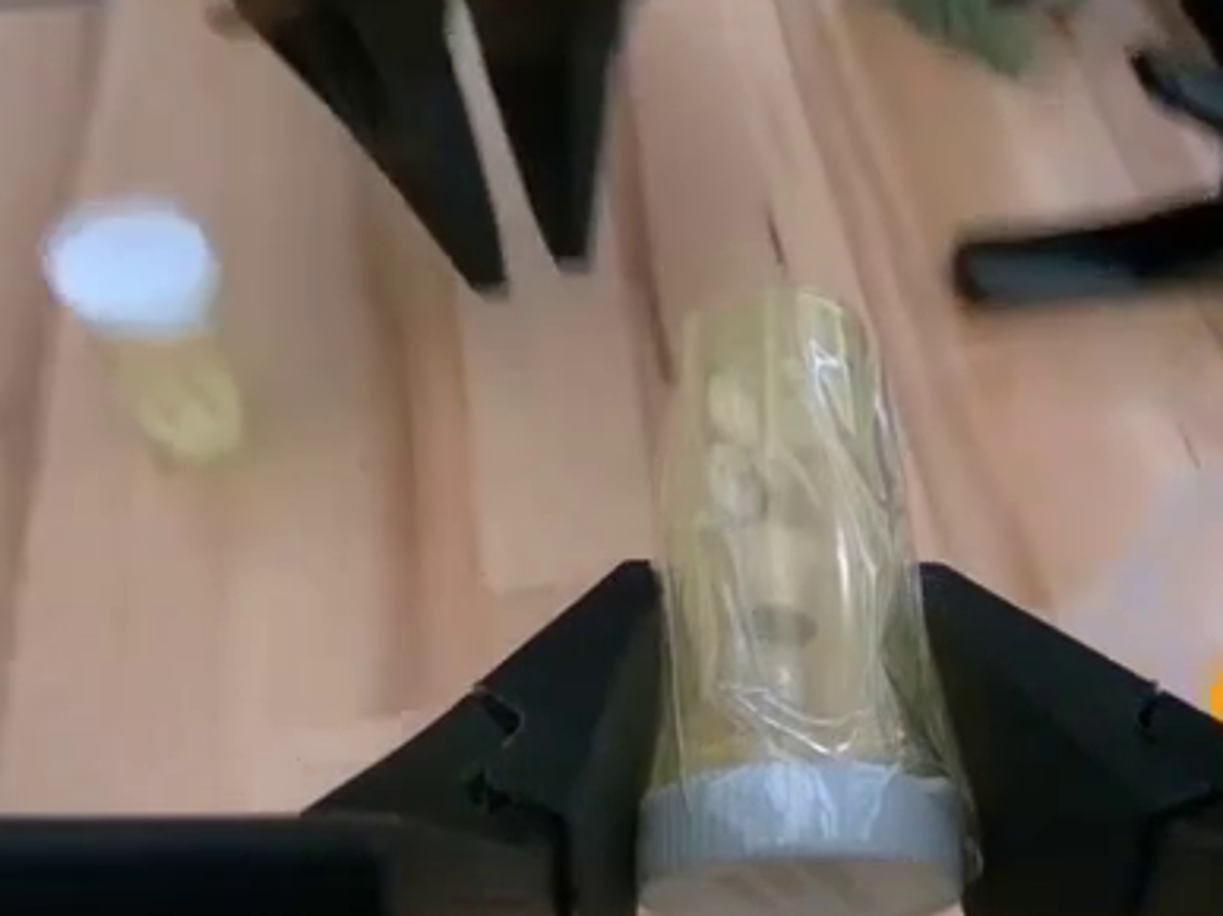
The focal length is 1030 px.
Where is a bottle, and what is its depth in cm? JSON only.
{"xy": [131, 266], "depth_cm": 17.9}
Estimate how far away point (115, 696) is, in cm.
19.8
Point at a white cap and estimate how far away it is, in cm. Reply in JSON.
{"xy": [791, 848], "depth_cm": 7.1}
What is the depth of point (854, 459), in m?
0.103
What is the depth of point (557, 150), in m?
0.238
